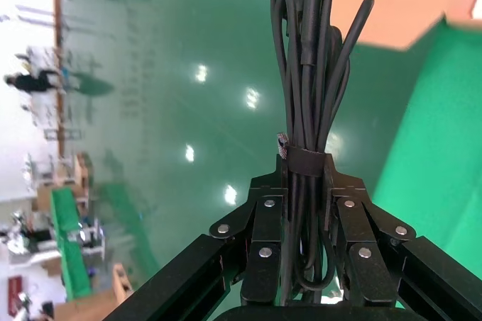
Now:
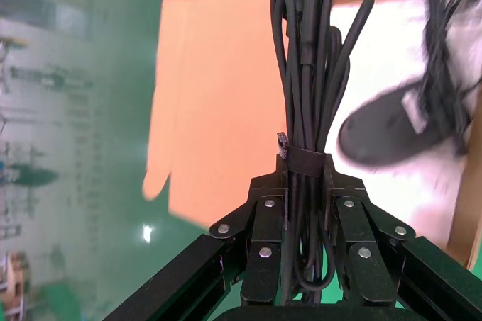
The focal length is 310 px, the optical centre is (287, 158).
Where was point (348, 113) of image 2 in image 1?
out of view
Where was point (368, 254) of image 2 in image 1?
on the gripper
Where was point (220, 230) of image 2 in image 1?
on the gripper
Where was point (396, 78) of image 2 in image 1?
out of view
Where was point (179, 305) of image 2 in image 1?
on the gripper
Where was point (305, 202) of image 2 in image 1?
moved
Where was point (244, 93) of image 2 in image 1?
out of view
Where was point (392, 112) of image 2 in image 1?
out of view
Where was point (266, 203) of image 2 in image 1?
on the gripper
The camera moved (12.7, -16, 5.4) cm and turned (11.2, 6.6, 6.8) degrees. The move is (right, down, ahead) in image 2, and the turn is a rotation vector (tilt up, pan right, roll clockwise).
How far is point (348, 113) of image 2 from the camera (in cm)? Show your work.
Same point in image 1: out of view, so can't triangulate
Depth: about 29.1 cm
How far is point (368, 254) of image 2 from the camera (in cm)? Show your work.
Same point in image 1: it moves with the camera, so can't triangulate
Depth: about 9.3 cm
